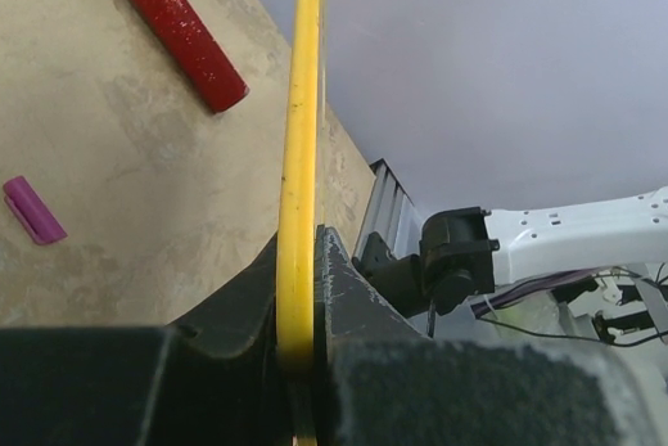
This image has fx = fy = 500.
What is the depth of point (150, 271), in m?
0.331
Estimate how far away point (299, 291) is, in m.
0.078
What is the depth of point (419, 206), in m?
0.843
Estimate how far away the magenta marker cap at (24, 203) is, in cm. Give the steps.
Physical size ≈ 4.2 cm
Opposite edges: (7, 180), (54, 242)
Size in the image = √((54 − 7)² + (242 − 180)²) = 78 px
Distance from the camera = focal length × physical size / size in the image = 500 × 4.2 / 78 = 26.9 cm
